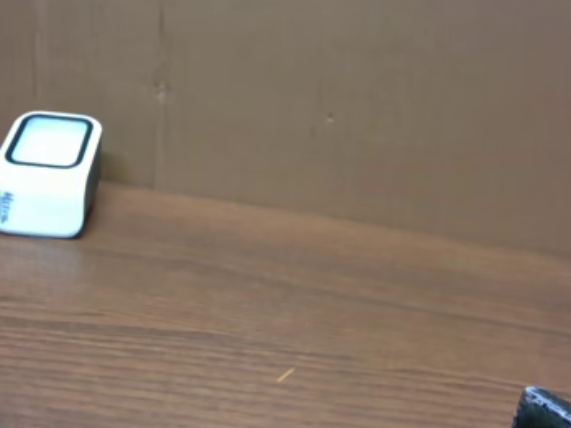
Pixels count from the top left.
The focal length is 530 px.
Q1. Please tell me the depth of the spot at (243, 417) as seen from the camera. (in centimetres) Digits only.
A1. 33.4

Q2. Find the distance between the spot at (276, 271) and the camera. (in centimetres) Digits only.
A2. 50.8

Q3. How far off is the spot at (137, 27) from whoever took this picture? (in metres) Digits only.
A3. 0.570

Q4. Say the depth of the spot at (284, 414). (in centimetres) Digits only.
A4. 34.3

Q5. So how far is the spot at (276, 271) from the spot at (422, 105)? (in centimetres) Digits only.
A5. 24.6

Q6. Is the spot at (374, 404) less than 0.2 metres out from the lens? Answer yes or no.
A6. no

